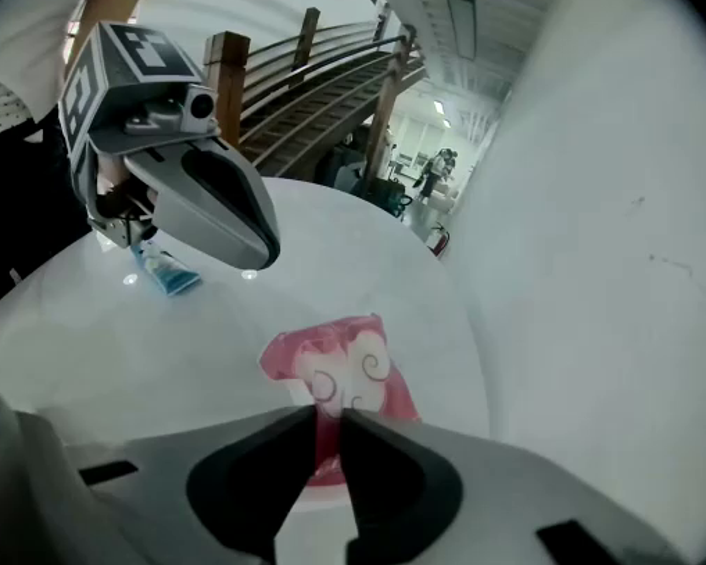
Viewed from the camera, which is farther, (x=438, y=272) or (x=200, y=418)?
(x=438, y=272)

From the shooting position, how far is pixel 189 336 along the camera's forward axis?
5.02 inches

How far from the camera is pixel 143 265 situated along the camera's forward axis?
0.151m

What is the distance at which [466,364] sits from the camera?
18.2cm

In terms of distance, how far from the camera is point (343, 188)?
1.870 m

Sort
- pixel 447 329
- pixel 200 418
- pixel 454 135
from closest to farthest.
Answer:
1. pixel 200 418
2. pixel 447 329
3. pixel 454 135

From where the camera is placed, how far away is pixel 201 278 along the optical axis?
0.576 feet

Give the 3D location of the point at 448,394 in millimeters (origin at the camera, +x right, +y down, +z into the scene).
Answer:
(81, 91, 150)

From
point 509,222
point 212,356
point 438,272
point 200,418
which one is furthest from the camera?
point 509,222

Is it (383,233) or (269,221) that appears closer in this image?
(269,221)

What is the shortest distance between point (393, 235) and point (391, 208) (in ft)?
7.388

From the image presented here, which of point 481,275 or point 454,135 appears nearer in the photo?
point 481,275

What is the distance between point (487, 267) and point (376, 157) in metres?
2.249

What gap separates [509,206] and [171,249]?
0.685 m

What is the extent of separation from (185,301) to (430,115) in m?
4.484

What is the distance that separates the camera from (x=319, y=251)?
0.854 ft

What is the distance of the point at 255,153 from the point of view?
139.5cm

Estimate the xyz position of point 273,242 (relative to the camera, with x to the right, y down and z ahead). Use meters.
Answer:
(-0.049, -0.026, 0.124)

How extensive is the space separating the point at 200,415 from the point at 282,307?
0.107 meters

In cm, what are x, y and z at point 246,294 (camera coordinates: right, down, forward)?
(-9.8, 1.1, 17.5)

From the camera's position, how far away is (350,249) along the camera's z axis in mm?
286

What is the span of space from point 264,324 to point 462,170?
392.8cm

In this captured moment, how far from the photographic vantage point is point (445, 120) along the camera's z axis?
306.5 cm
